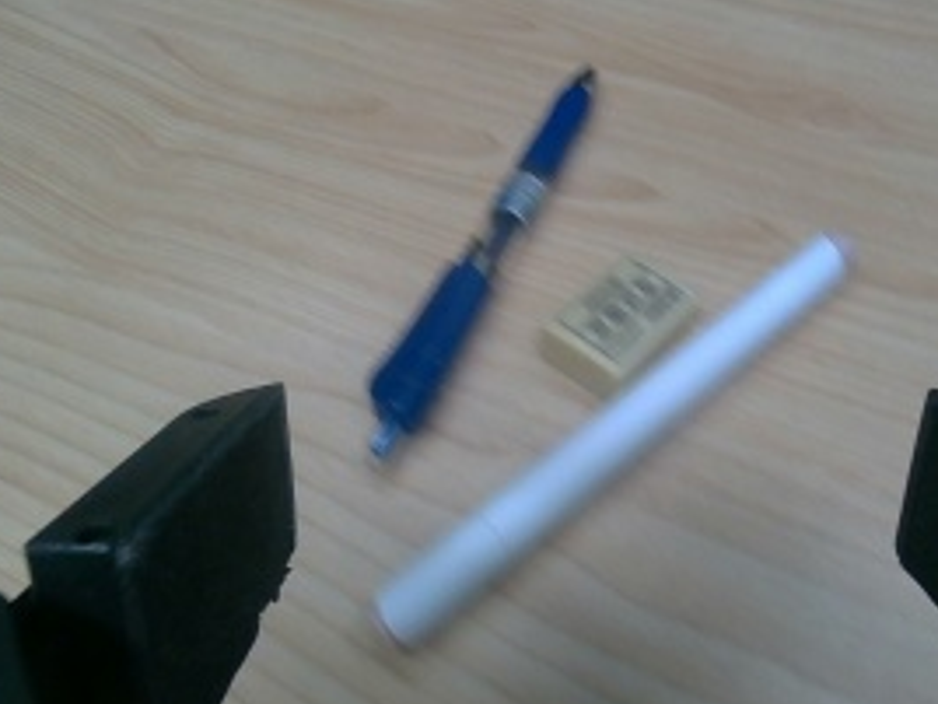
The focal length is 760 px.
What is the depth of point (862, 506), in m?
0.163
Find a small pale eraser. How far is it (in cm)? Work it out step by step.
Position in the image: (628, 316)
Edge pixels: (565, 373), (666, 281)
Size in pixels = sqrt((666 - 565)^2 + (373 - 281)^2) = 137 px
True size ≈ 3.3 cm
Depth = focal length * true size / size in pixels = 760 * 3.3 / 137 = 18.3 cm
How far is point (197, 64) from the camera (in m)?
0.253
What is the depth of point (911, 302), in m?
0.194
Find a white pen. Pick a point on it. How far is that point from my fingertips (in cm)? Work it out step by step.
Where the fingertips would meet: at (580, 439), depth ≈ 11.2 cm
White pen: at (481, 548), depth ≈ 14.6 cm
Forward = object depth - fingertip depth = 14.6 - 11.2 = 3.4 cm
Right of the fingertips ≈ -1.6 cm
Down from the fingertips ≈ 2.3 cm
Distance = sqrt(forward^2 + right^2 + down^2) = sqrt(3.4^2 + (-1.6)^2 + 2.3^2) = 4.4 cm
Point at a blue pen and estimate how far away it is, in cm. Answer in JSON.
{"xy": [411, 373], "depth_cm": 17.1}
